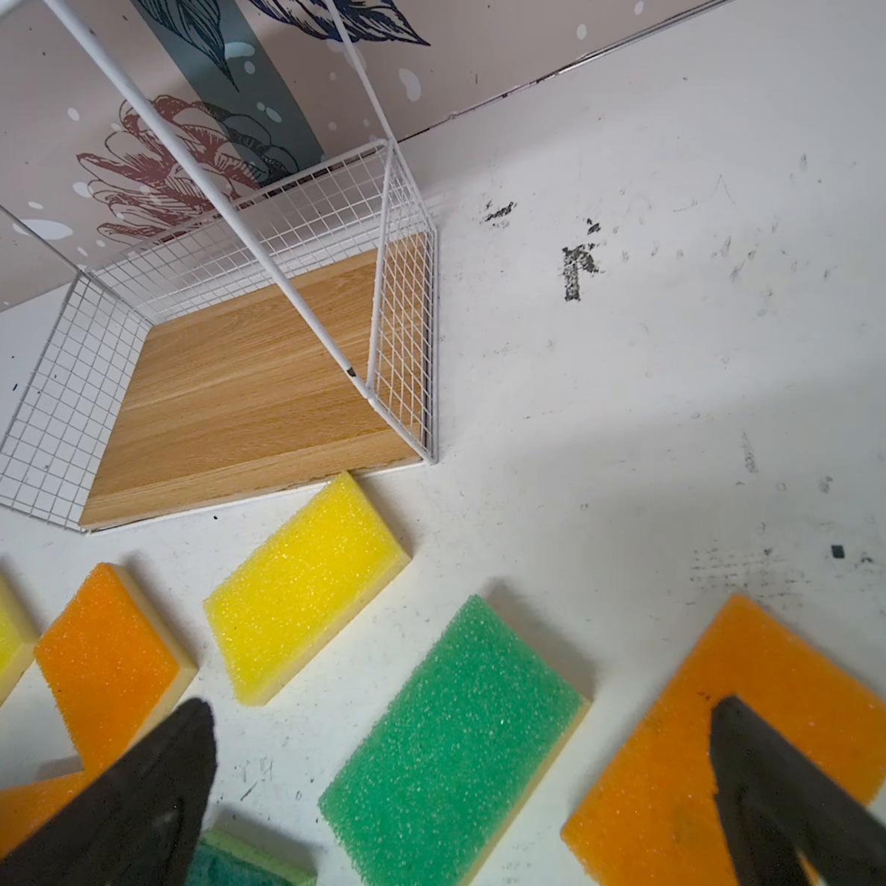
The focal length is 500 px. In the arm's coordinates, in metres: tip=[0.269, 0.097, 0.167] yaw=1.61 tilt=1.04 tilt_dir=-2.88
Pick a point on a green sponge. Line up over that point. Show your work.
Green sponge: pixel (422, 801)
Spot straight below the gripper: (580, 740)
Error right in the image ~ -0.068 m
Error up in the image ~ -0.021 m
Image right, in the arm's axes = (cos(yaw), sin(yaw)) = (cos(1.61), sin(1.61)) = (-0.039, 0.999)
Image up, in the arm's axes = (-sin(yaw), cos(yaw)) = (-0.999, -0.039)
Move = error right * image right + error up * image up = -0.068 * (-0.039, 0.999) + (-0.021) * (-0.999, -0.039) = (0.024, -0.067) m
Goal = tip + move = (0.269, 0.097) + (0.024, -0.067) = (0.293, 0.030) m
Distance to move = sqrt(0.024**2 + (-0.067)**2) = 0.071 m
Lined up already (within 0.02 m)? 0.071 >= 0.02, so no
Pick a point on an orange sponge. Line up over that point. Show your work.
Orange sponge: pixel (115, 668)
Spot straight below the gripper: (580, 740)
Error right in the image ~ -0.281 m
Error up in the image ~ 0.038 m
Image right, in the arm's axes = (cos(yaw), sin(yaw)) = (cos(1.61), sin(1.61)) = (-0.039, 0.999)
Image up, in the arm's axes = (-sin(yaw), cos(yaw)) = (-0.999, -0.039)
Move = error right * image right + error up * image up = -0.281 * (-0.039, 0.999) + 0.038 * (-0.999, -0.039) = (-0.027, -0.282) m
Goal = tip + move = (0.269, 0.097) + (-0.027, -0.282) = (0.242, -0.185) m
Distance to move = sqrt((-0.027)**2 + (-0.282)**2) = 0.283 m
Lined up already (within 0.02 m)? 0.283 >= 0.02, so no
